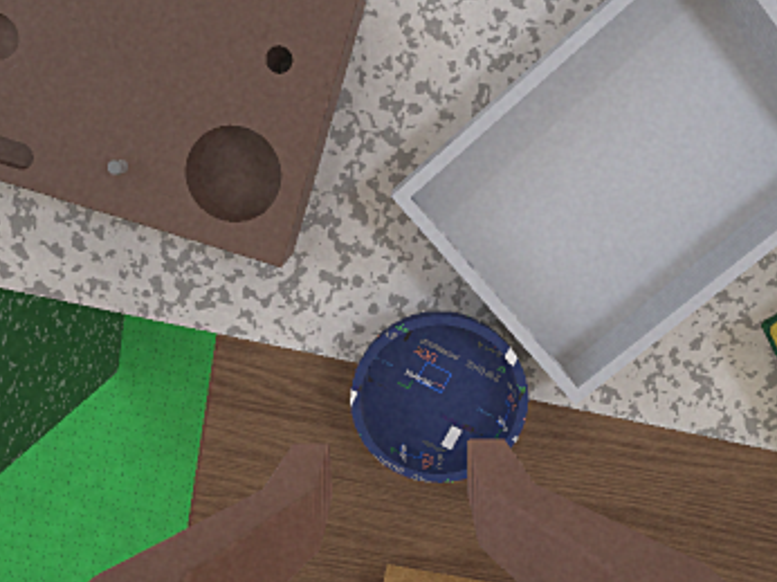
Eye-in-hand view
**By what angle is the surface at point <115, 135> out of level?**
approx. 0 deg

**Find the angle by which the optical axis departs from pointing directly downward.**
approx. 13 deg

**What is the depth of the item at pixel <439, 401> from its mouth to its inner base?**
approx. 0.016 meters

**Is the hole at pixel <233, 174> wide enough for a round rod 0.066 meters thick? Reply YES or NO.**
NO

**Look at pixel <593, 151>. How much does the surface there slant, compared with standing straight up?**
approx. 90 deg

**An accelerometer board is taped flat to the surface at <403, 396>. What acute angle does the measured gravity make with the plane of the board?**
approx. 90 deg

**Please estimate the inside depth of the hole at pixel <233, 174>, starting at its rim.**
approx. 0.019 meters

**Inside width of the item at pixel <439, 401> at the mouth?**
approx. 0.067 meters

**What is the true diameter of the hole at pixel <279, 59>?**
approx. 0.010 meters

